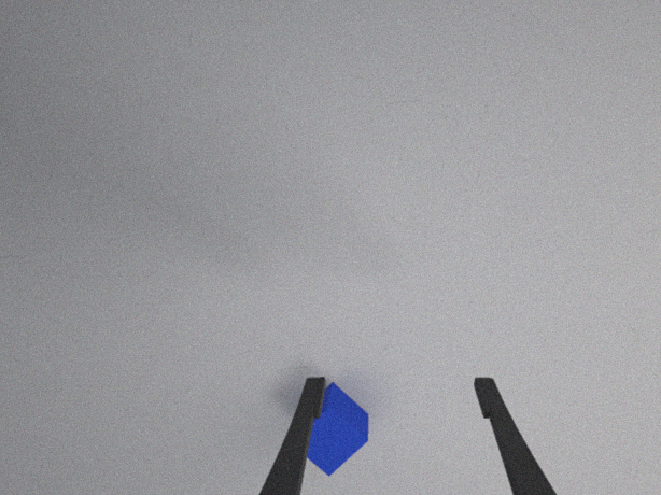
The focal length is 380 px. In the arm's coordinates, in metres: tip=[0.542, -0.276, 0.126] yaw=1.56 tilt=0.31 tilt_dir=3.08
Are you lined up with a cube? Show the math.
Cube: pixel (337, 430)
Where the gripper would land: (391, 330)
Offset right in the image ≈ -0.030 m
Offset up in the image ≈ -0.047 m
Image right, in the arm's axes = (cos(yaw), sin(yaw)) = (cos(1.56), sin(1.56)) = (0.011, 1.000)
Image up, in the arm's axes = (-sin(yaw), cos(yaw)) = (-1.000, 0.011)
Move = offset right * image right + offset up * image up = -0.030 * (0.011, 1.000) + (-0.047) * (-1.000, 0.011) = (0.047, -0.031) m
New position = tip + move = (0.542, -0.276) + (0.047, -0.031) = (0.589, -0.307) m
Length of the move = sqrt(0.047^2 + (-0.031)^2) = 0.056 m
Lined up (within 0.02 m)? 0.056 >= 0.02, so no
